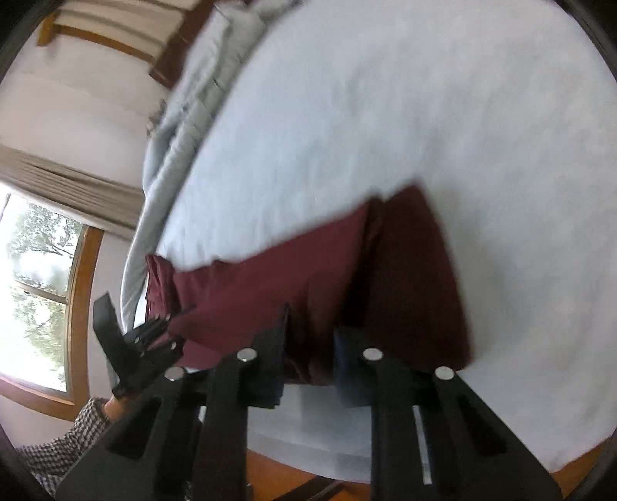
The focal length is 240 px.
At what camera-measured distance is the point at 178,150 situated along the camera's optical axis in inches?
33.95

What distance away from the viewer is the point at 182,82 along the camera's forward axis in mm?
988

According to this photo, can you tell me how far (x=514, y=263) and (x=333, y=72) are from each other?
0.398 m

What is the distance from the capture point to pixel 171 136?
3.372ft

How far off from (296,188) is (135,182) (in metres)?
1.853

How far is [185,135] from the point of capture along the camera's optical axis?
0.862 metres

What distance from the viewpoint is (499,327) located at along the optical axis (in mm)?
111

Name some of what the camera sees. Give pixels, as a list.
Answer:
- window (34,285)
- pants (308,277)

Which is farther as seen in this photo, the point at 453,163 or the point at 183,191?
the point at 183,191

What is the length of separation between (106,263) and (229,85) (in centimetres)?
144.6

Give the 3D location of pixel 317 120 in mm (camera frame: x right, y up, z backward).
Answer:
(14, 194, -321)

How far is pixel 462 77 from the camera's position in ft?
0.518

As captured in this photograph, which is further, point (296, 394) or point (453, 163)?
point (296, 394)

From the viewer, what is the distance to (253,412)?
254mm

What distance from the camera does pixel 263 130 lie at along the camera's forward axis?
0.456 metres

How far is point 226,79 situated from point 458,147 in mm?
1138

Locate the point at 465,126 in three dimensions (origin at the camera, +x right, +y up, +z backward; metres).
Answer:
(0.138, 0.110, -0.155)
